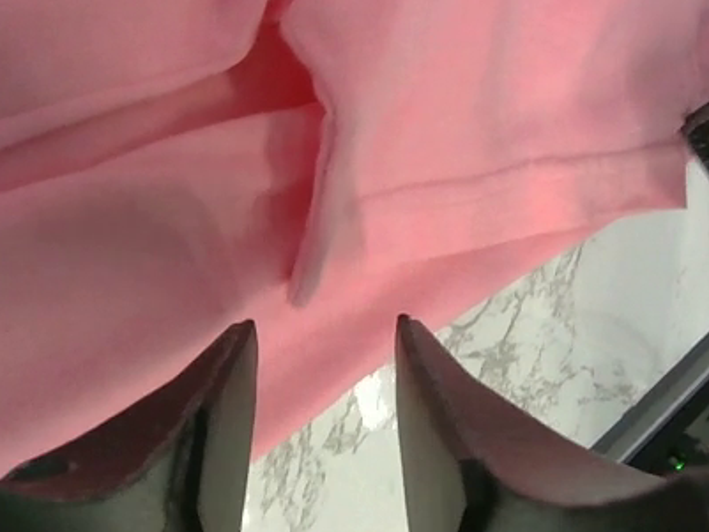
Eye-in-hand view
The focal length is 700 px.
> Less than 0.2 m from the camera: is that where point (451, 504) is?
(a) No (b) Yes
(b) Yes
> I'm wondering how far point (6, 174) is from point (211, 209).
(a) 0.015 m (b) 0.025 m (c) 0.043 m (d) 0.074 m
(c) 0.043 m
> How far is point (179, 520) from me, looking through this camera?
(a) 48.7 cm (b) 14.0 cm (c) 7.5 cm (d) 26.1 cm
(c) 7.5 cm
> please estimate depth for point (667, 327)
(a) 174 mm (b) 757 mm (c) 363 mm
(c) 363 mm
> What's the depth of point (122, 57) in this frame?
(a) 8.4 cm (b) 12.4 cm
(b) 12.4 cm
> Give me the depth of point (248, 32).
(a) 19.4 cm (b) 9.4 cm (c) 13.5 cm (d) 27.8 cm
(c) 13.5 cm
